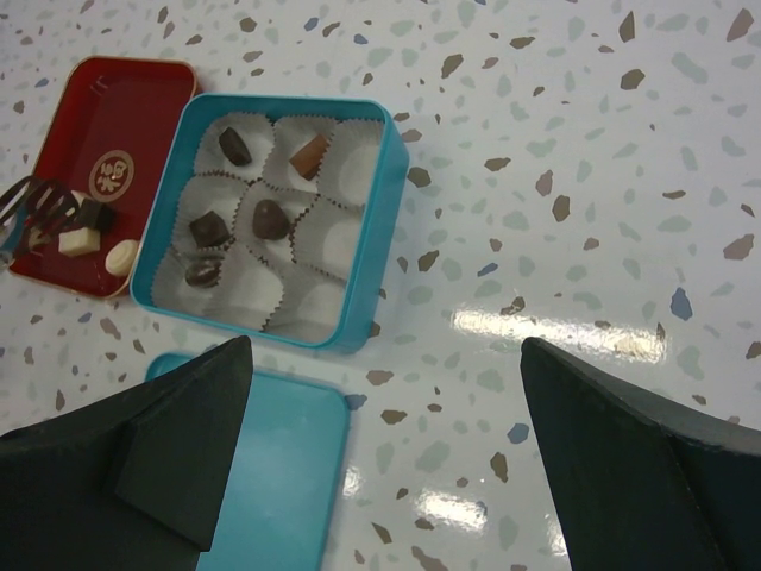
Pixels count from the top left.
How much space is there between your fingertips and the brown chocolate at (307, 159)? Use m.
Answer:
approx. 0.279 m
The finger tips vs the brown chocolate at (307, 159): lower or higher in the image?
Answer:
lower
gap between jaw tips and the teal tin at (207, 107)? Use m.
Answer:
approx. 0.338 m
